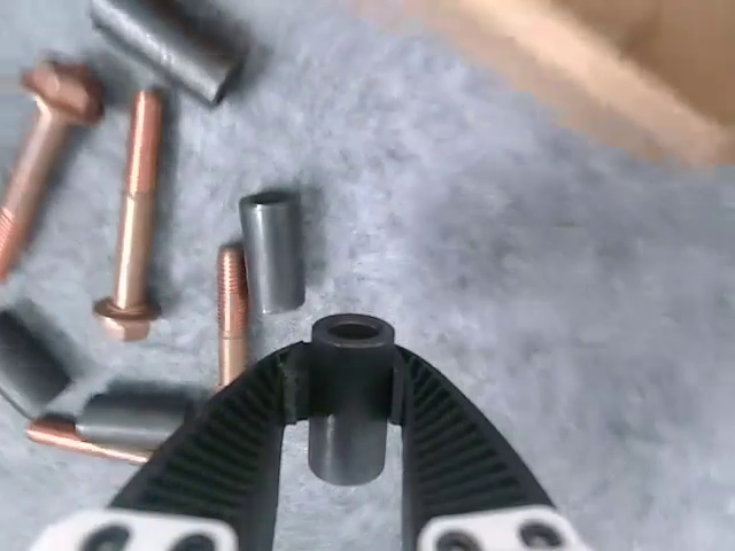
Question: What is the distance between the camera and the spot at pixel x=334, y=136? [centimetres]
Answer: Depth: 15.7 centimetres.

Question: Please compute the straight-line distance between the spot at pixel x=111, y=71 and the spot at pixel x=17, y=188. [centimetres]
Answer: Roughly 4.4 centimetres in a straight line.

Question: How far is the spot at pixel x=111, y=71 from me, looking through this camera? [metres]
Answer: That's 0.148 metres.

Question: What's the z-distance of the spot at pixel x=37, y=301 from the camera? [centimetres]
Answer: Roughly 17.6 centimetres from the viewpoint.

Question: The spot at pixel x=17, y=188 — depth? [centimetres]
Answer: I'd say 15.1 centimetres.

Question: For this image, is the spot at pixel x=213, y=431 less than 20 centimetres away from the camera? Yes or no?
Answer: yes

